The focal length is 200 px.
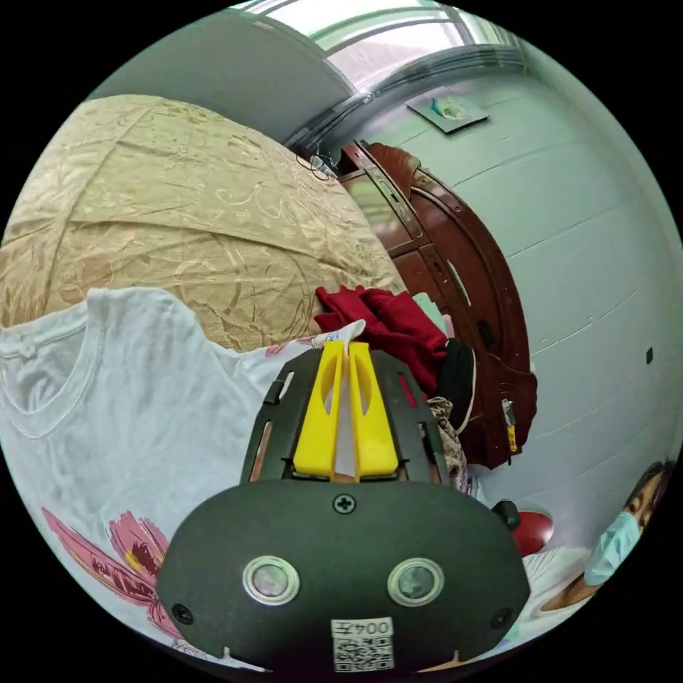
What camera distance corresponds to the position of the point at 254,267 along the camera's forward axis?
0.307 metres

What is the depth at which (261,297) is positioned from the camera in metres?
0.298

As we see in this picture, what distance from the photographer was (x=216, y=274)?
0.244 m

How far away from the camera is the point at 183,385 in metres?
0.158

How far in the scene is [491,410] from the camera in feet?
2.821

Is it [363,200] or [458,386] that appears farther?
[363,200]

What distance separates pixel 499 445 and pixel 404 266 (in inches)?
45.02

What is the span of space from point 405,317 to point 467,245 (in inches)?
35.85

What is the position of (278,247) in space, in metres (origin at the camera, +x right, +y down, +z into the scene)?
(-0.135, -0.207, 0.374)

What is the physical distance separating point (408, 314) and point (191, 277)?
45.8 centimetres

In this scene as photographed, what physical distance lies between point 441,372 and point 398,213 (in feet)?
3.198

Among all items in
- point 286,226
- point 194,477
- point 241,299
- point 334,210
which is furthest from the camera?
point 334,210

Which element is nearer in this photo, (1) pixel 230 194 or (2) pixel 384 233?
(1) pixel 230 194

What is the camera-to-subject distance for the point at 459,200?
930mm

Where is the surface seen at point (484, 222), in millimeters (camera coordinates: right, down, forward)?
(882, -780, 915)

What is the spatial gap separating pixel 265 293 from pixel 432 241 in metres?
1.057

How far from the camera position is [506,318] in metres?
0.916

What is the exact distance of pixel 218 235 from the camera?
0.867 feet

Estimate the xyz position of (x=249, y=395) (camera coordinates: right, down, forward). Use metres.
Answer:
(-0.110, 0.056, 0.216)

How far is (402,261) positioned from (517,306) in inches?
28.87

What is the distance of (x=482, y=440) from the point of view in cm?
88.7

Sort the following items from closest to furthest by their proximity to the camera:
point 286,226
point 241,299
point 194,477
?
point 194,477 → point 241,299 → point 286,226

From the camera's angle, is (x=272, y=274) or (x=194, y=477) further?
(x=272, y=274)
